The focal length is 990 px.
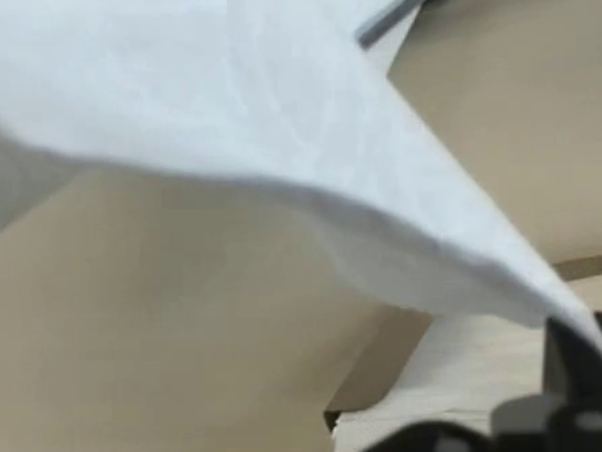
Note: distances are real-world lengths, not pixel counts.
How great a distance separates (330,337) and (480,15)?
0.184 metres

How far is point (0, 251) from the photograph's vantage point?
1.864 feet

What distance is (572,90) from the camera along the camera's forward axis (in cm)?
37.6

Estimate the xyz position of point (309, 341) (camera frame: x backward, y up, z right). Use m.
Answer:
(-0.498, -0.058, 0.005)

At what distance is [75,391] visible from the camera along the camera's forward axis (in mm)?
600

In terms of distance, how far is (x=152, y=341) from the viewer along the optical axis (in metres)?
0.549

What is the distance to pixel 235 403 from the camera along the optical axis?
1.784ft

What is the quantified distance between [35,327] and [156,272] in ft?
0.346

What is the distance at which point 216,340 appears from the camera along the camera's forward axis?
1.731 feet

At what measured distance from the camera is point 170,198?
495 mm

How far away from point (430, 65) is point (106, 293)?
0.780ft

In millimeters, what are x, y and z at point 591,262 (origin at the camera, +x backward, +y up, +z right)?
(-400, -15, 120)

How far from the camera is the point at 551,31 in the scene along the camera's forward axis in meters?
0.369

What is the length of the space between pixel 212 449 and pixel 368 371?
0.712 feet
